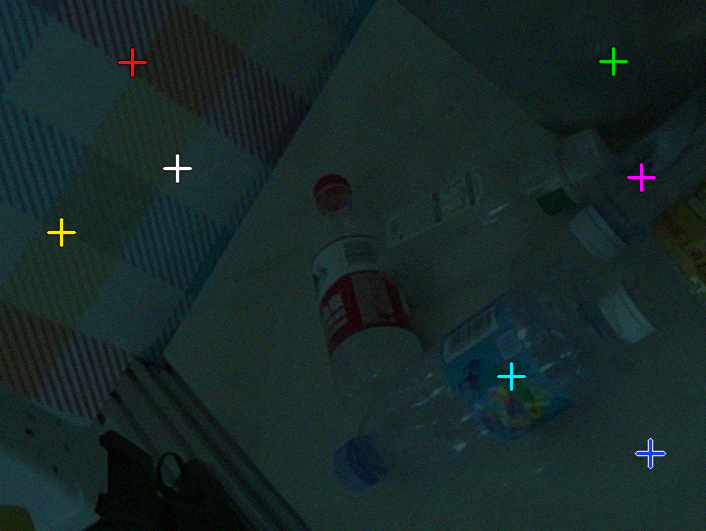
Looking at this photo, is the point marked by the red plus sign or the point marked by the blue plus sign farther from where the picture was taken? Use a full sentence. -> Comparing the point marked by the blue plus sign and the point marked by the red plus sign, the more distant object is the point marked by the red plus sign.
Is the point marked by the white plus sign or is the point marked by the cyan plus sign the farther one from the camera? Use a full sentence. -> Seen from the camera, of the point marked by the white plus sign and the point marked by the cyan plus sign the further one is the point marked by the white plus sign.
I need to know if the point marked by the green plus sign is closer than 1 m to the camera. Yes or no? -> yes
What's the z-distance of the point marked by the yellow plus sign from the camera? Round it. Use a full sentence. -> The point marked by the yellow plus sign lies at roughly 0.74 m from the camera.
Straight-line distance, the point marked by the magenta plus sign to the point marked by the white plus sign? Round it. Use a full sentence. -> The vector from the point marked by the magenta plus sign to the point marked by the white plus sign has a length of 0.53 m.
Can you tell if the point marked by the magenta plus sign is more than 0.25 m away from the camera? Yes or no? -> yes
